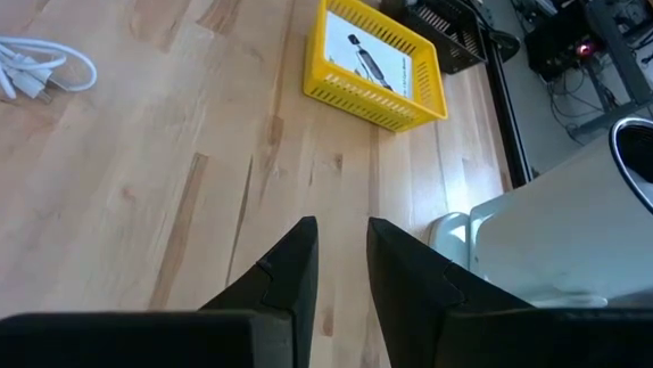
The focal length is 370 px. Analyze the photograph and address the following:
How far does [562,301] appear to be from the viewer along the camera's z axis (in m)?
0.29

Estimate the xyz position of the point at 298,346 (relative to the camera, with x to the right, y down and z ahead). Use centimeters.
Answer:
(-0.5, 2.9, 6.6)

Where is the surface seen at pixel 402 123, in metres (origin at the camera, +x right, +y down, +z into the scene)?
(0.079, -0.064, 0.392)

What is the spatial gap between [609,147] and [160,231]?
0.29 metres

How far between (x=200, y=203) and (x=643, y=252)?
285mm

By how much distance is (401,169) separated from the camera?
39.7cm

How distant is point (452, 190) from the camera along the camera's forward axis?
0.43 meters

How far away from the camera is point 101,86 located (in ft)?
0.84

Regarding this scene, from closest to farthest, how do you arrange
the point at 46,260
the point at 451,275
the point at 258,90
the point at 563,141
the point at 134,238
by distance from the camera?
the point at 451,275
the point at 46,260
the point at 134,238
the point at 258,90
the point at 563,141

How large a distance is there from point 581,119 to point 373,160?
341.1 cm

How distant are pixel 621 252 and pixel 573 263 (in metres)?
0.03

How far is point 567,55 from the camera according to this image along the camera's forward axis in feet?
10.06

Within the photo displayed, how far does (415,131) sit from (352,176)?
130 mm

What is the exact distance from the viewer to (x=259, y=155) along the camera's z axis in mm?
307

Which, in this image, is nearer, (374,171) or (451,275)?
(451,275)

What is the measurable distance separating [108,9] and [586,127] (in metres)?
3.38

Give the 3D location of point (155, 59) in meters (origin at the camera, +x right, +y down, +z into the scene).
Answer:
(-0.137, -0.099, 0.289)

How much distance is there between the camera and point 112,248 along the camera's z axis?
0.726ft

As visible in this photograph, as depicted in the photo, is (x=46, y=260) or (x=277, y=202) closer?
(x=46, y=260)

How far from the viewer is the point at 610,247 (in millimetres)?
242

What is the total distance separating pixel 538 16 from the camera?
3.41 m

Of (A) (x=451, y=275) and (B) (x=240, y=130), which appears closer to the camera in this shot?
(A) (x=451, y=275)

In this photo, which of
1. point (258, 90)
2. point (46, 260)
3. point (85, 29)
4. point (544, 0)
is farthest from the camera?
point (544, 0)
